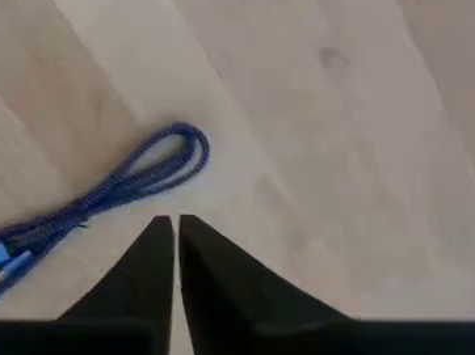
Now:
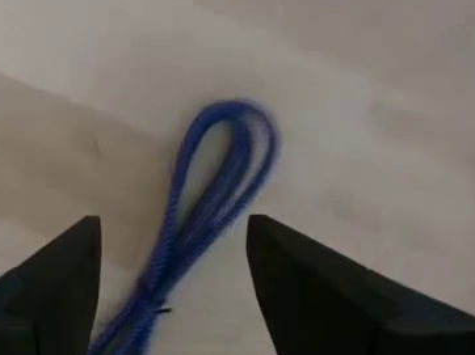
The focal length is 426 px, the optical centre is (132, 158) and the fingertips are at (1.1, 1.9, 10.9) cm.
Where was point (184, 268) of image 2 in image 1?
[110, 206]
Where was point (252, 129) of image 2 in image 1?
[195, 150]
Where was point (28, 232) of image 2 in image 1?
[25, 131]
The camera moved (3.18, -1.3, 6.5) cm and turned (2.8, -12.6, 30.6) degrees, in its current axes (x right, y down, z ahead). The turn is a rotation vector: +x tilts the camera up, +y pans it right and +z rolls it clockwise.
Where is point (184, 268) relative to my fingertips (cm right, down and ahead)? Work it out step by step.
Match in image 1: (110, 206)
Lens distortion: small
Corrected for the turn = (110, 206) rotated by (-2.8, 12.6, -30.6) degrees = (234, 207)
Shift in y = 207 − 268 = -61 px
Pixels from centre = 207 − 158 = 49 px
Depth = (focal length × move down − pixels from centre × move ahead) / shift = (426 × (-1.3) − 49 × 6.5) / (-61) = (-553.8 − 318.5) / (-61) = -872.3 / (-61) = 14.3 cm
Right of the camera = (x − centre x) × depth / focal length = (184 − 132) × 14.3 / 426 = 1.7 cm
Down from the camera = (y − centre y) × depth / focal length = (268 − 158) × 14.3 / 426 = 3.7 cm
Offset = (right, down, depth) − fingertips = (1.7, 3.7, 14.3) − (1.1, 1.9, 10.9) = (0.6, 1.8, 3.4) cm
Would the fingertips close on that exact spot? no
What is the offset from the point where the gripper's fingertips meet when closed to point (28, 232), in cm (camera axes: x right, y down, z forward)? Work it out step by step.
Match in image 1: (25, 131)
Lens distortion: small
Corrected for the turn = (25, 131) rotated by (-2.8, 12.6, -30.6) degrees = (123, 184)
Shift in x = 123 − 28 = 95 px
Pixels from centre = 123 − 132 = -9 px
Depth = (focal length × move right − pixels from centre × move ahead) / shift = (426 × 3.18 − (-9) × 6.5) / 95 = (1354.68 − (-58.5)) / 95 = 1413.18 / 95 = 14.9 cm
Right of the camera = (x − centre x) × depth / focal length = (28 − 132) × 14.9 / 426 = -3.6 cm
Down from the camera = (y − centre y) × depth / focal length = (232 − 158) × 14.9 / 426 = 2.6 cm
Offset = (right, down, depth) − fingertips = (-3.6, 2.6, 14.9) − (1.1, 1.9, 10.9) = (-4.7, 0.7, 4.0) cm
Would the fingertips close on that exact spot? no
